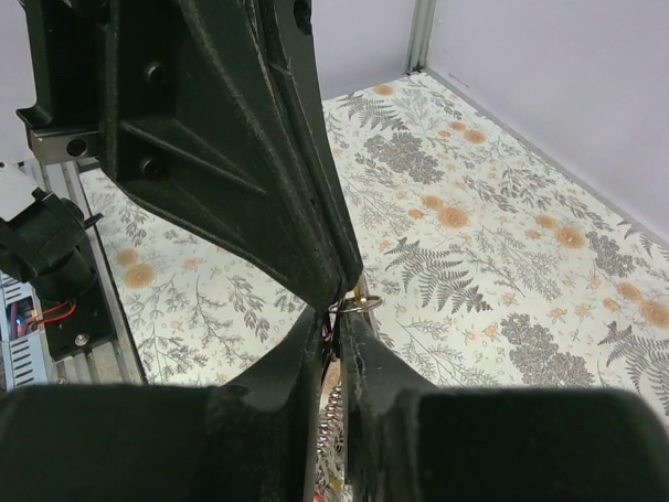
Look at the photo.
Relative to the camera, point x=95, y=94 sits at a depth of thirteen centimetres.
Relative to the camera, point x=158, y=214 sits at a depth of fourteen centimetres.
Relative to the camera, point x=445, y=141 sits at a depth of seventy-seven centimetres.
